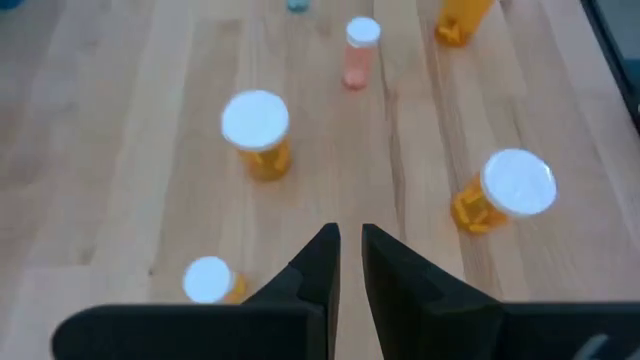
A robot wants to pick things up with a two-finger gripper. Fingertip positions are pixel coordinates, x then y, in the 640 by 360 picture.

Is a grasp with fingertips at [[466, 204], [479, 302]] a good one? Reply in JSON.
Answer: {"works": false, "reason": "finger_hits_object"}

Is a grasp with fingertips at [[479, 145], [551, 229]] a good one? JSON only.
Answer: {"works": true}

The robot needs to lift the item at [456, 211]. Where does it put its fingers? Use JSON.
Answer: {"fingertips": [[465, 160], [528, 236]]}

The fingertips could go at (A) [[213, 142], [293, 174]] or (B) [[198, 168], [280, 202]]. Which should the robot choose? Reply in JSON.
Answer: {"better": "A", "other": "slips"}

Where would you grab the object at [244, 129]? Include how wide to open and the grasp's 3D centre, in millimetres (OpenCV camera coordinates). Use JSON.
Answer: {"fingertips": [[218, 153], [304, 129]], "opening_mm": 66, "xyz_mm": [-45, -32, 242]}

